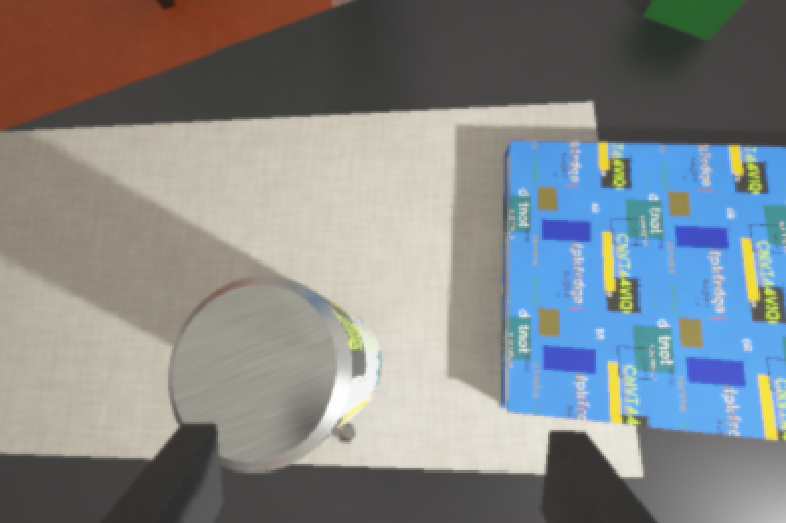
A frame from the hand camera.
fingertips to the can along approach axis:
1.9in.
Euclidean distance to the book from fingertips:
8.7in.
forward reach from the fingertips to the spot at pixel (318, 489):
5.0in.
